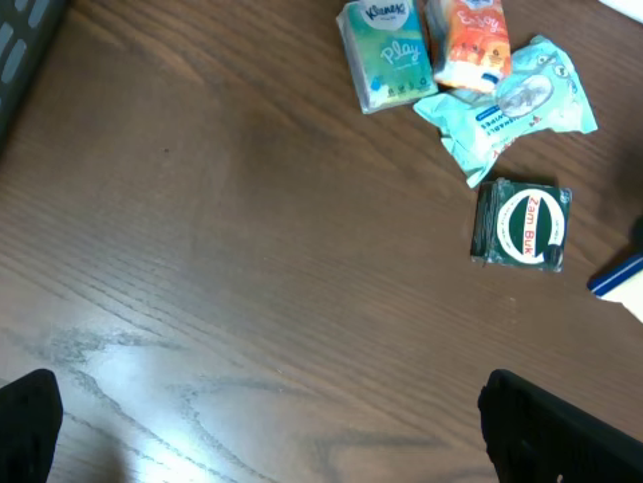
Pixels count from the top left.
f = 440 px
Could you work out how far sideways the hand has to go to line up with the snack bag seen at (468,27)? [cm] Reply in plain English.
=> The off-center distance of the snack bag seen at (468,27) from the gripper centerline is 13.4 cm to the right.
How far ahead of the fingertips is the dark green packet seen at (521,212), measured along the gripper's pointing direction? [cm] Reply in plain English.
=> The approach-axis offset between the TCP and the dark green packet seen at (521,212) is 22.9 cm.
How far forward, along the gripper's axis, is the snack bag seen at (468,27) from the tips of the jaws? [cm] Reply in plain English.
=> Depth-wise, along the approach, the snack bag seen at (468,27) lies in front of the fingers by 25.2 cm.
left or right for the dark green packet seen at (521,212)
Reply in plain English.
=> The side of the gripper that the dark green packet seen at (521,212) is on is the right.
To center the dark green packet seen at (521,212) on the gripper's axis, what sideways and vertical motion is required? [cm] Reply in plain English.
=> To line the gripper up with the dark green packet seen at (521,212) in its own frame, it should move 19.0 cm to the right and 5.0 cm down.
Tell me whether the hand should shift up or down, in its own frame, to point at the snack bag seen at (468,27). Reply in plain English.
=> In the gripper's own frame, the vertical direction toward the snack bag seen at (468,27) is up.
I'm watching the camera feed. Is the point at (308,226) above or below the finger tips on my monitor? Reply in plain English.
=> In the photo, the point at (308,226) is above the finger tips.
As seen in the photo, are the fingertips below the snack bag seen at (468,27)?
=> Yes.
